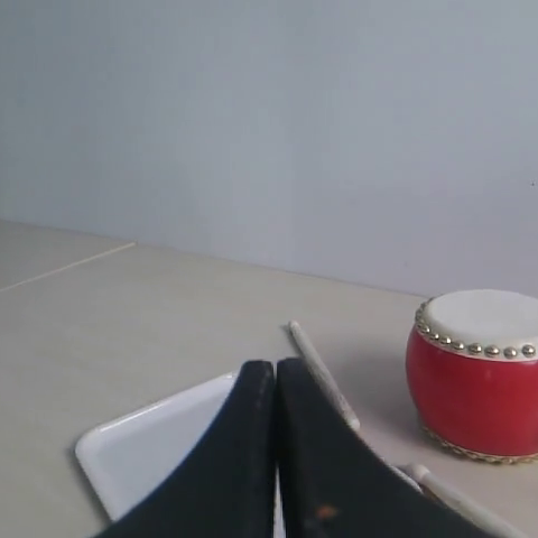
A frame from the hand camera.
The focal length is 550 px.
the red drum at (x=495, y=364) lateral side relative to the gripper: Right.
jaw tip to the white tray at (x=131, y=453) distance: 0.42 m.
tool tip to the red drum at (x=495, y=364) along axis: 0.25 m.
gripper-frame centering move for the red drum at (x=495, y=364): Right 0.17 m, down 0.15 m.
